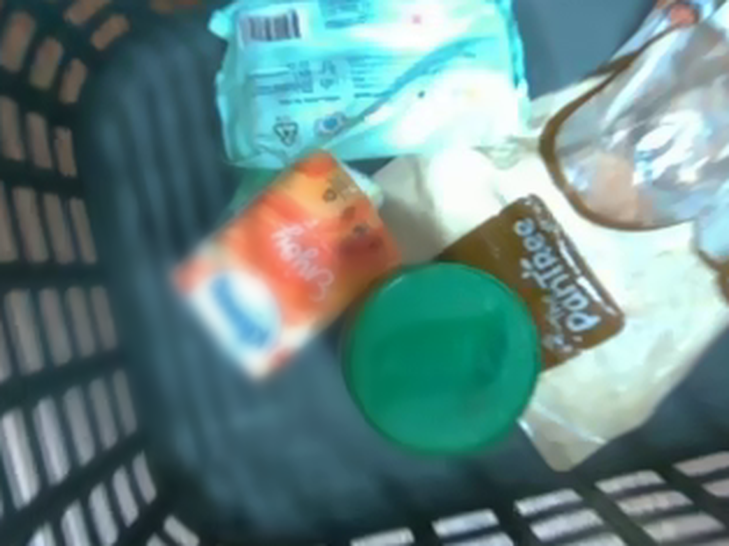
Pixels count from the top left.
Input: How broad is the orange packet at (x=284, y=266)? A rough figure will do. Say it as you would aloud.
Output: two inches
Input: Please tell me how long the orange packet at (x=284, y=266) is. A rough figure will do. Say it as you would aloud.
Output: three inches
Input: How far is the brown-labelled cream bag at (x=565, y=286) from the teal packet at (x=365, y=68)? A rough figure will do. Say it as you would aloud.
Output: five inches
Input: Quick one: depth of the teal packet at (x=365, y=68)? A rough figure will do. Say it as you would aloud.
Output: twelve inches
